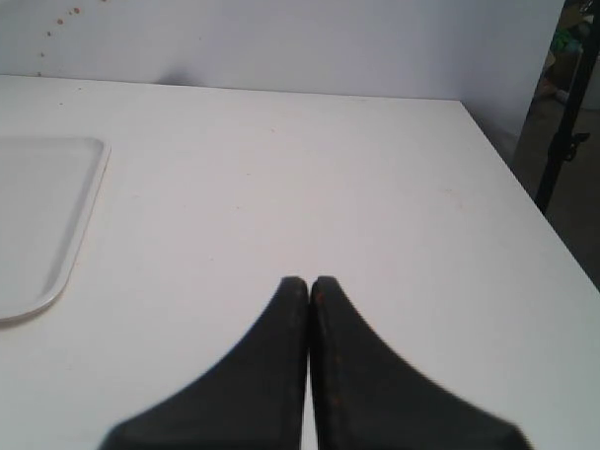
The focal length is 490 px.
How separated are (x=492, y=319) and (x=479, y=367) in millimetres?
47

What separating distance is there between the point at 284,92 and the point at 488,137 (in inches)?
11.74

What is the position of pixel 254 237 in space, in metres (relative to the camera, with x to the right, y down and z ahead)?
(-0.037, 0.010, 0.397)

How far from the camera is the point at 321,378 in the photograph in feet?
0.268

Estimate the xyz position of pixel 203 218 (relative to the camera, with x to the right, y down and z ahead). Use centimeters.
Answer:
(-8.2, -0.6, 41.6)

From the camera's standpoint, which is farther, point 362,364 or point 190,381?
point 190,381

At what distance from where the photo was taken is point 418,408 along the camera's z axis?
0.207ft

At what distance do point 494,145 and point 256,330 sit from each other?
68.9 cm

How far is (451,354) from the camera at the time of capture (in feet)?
1.015

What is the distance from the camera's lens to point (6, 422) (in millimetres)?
261

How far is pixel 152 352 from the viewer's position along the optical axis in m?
0.301

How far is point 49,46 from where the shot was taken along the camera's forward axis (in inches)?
25.70

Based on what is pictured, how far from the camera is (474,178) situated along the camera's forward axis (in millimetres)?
497

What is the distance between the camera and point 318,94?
66.6 cm

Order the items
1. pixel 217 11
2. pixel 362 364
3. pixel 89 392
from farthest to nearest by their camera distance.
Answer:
1. pixel 217 11
2. pixel 89 392
3. pixel 362 364

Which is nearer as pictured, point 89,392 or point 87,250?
point 89,392

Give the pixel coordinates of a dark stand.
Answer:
[568,103]

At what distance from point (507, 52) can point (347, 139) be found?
0.255 m
